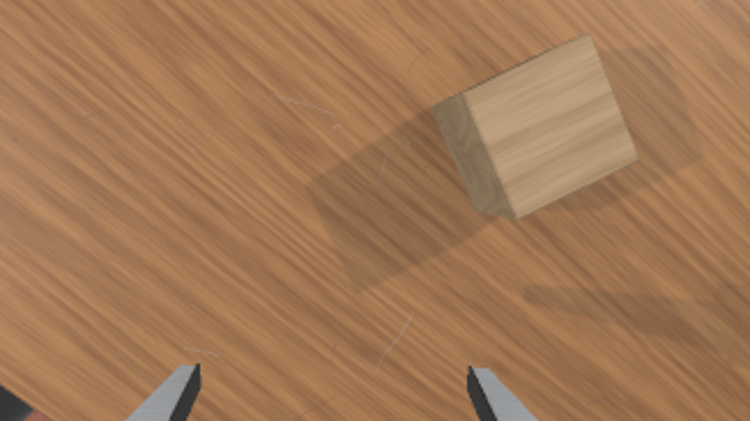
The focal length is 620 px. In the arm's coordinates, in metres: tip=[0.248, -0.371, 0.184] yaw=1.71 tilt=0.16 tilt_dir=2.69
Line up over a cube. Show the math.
Cube: at (537, 132)
Spot straight below the gripper: (309, 284)
Gap right in the picture ≈ 0.067 m
Gap up in the picture ≈ 0.053 m
Picture right, in the arm's axes = (cos(yaw), sin(yaw)) = (cos(1.71), sin(1.71)) = (-0.139, 0.990)
Picture up, in the arm's axes = (-sin(yaw), cos(yaw)) = (-0.990, -0.139)
Move = gap right × picture right + gap up × picture up = 0.067 × (-0.139, 0.990) + 0.053 × (-0.990, -0.139) = (-0.062, 0.059) m
Goal = tip + move = (0.248, -0.371) + (-0.062, 0.059) = (0.186, -0.312) m
Distance to move = √((-0.062)² + 0.059²) = 0.086 m
Lined up before the move (within 0.02 m)? 0.086 ≥ 0.02, so no
